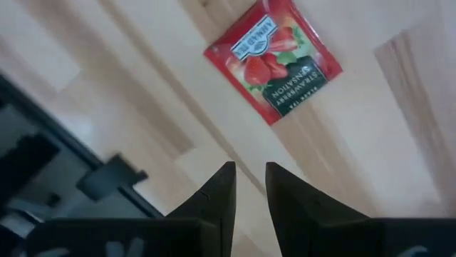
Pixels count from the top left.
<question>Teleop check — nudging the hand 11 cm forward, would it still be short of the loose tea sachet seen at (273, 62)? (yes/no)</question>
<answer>no</answer>
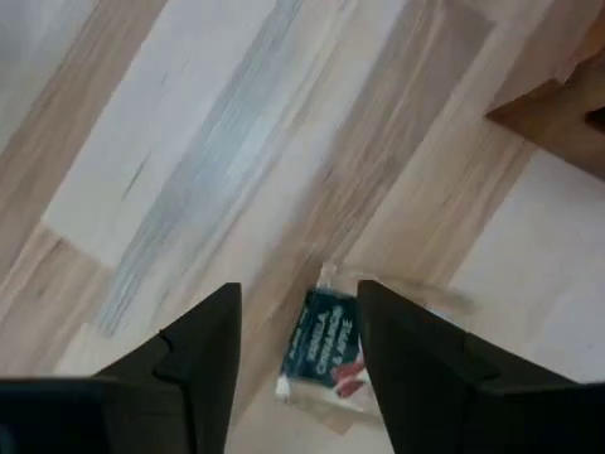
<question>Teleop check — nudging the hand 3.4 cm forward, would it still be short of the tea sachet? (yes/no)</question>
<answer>yes</answer>
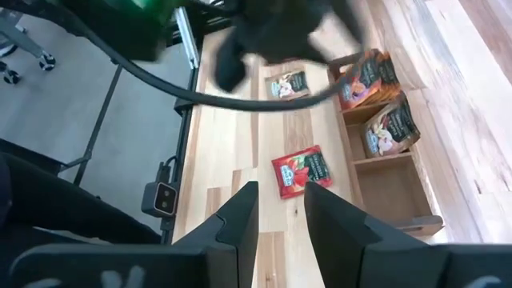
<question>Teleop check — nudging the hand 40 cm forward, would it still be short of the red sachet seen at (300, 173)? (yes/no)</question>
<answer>no</answer>
